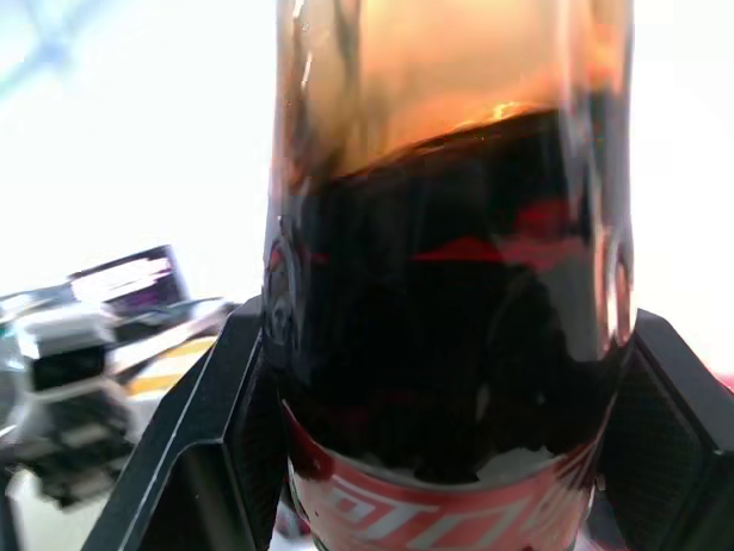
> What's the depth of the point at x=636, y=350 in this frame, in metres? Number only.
0.068
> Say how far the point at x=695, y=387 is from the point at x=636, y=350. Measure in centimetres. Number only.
0.8
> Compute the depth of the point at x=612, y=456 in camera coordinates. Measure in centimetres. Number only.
7.1
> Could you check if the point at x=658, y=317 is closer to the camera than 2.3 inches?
no
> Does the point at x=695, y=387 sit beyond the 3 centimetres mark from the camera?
yes
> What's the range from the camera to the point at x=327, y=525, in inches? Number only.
2.6
